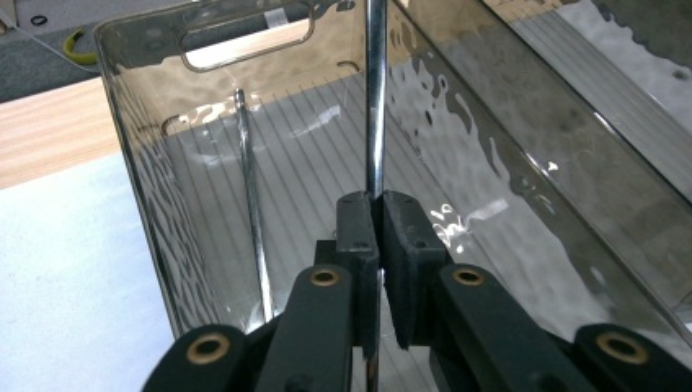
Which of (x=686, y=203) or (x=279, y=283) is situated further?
(x=279, y=283)

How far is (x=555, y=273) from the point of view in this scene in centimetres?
16.2

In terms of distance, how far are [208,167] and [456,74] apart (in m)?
0.157

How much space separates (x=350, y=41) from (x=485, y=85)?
101 mm

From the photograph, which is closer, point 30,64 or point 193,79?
point 193,79

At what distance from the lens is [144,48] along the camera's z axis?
0.196 m

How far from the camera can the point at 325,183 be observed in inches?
8.85

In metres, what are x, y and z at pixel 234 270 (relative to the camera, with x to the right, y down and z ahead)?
(-0.062, 0.041, 0.197)

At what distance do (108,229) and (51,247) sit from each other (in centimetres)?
3.0

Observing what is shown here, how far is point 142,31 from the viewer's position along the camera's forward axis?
189 millimetres

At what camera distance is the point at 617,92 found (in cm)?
27.5

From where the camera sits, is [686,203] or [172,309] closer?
[172,309]

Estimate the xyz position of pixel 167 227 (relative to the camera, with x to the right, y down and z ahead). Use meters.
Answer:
(-0.077, 0.013, 0.151)

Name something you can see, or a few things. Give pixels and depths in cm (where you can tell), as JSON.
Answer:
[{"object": "bin", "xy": [147, 188], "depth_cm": 14.6}, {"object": "thin shiny metal rod", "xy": [374, 98]}]

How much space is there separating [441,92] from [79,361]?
22.8 centimetres

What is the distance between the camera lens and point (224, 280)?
19.4cm

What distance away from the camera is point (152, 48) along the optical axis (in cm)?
19.9

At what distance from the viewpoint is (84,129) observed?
0.257m
